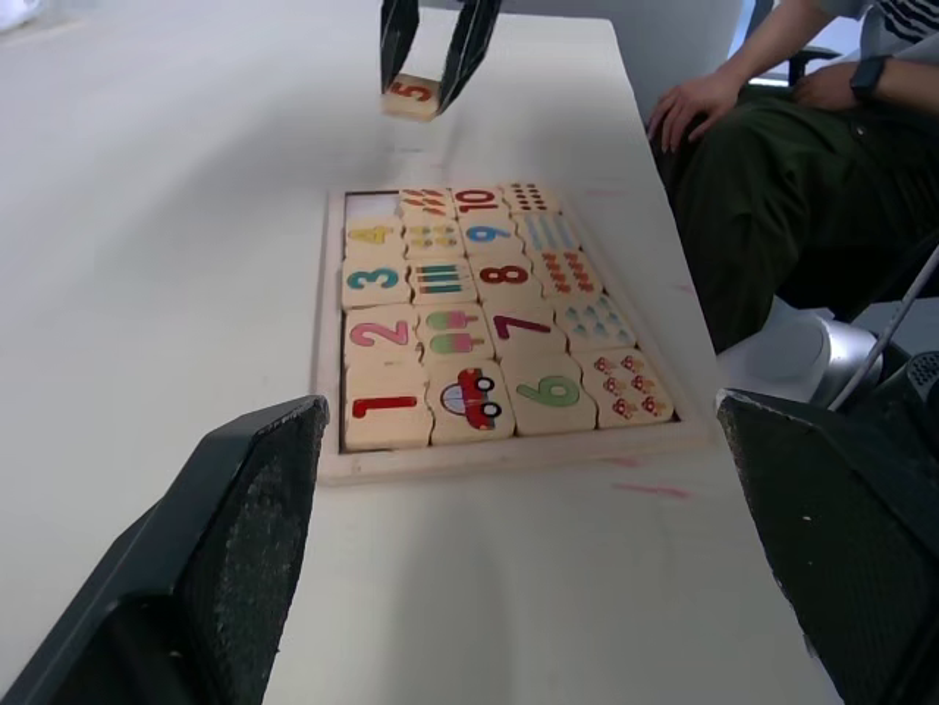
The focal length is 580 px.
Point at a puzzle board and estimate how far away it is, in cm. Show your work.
Location: (484, 344)
Endpoints: (318, 340), (638, 313)
Apparent size = √((638 − 318)² + (340 − 313)²) = 321 px
Physical size ≈ 13.1 cm
Depth = focal length × physical size ÷ apparent size = 580 × 13.1 ÷ 321 = 23.7 cm
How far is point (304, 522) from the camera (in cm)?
8.9
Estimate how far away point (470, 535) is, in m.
0.162
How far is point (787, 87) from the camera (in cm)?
101.2
